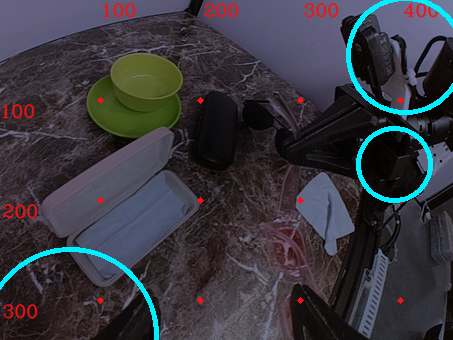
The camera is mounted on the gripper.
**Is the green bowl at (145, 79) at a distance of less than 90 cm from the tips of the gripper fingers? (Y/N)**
Y

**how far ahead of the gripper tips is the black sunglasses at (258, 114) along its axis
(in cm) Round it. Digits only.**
36

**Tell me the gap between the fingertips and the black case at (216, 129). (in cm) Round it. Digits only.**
29

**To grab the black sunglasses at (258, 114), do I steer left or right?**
right

